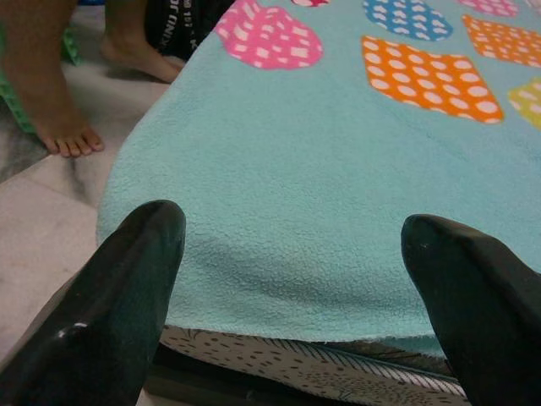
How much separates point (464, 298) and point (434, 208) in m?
0.185

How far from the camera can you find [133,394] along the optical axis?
0.070m

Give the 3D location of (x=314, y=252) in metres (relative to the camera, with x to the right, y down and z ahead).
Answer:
(0.023, 0.030, 0.202)

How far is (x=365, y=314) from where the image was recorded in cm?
19.9

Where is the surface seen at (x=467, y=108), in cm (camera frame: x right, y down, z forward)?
(19.2, -9.2, 34.4)

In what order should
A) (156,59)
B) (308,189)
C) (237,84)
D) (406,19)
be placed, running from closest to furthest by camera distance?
1. (308,189)
2. (237,84)
3. (406,19)
4. (156,59)

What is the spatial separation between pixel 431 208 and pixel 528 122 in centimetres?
20.2

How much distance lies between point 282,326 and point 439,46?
1.362ft

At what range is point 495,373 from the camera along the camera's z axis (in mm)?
64

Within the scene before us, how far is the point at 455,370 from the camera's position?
0.078m

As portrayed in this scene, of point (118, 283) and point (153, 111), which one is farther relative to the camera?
point (153, 111)

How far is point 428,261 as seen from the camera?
88 mm

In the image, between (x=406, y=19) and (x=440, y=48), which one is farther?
(x=406, y=19)

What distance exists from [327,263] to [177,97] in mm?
165

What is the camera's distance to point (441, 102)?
34.2 cm

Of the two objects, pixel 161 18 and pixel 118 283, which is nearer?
pixel 118 283

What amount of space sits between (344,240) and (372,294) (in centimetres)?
3.5

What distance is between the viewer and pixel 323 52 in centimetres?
36.3

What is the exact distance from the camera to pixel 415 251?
96mm

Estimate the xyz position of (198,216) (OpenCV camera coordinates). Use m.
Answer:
(-0.045, 0.009, 0.201)

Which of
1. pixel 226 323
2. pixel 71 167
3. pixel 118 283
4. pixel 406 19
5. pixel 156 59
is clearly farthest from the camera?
pixel 156 59

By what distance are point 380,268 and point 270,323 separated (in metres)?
0.073

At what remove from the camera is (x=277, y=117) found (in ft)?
0.892
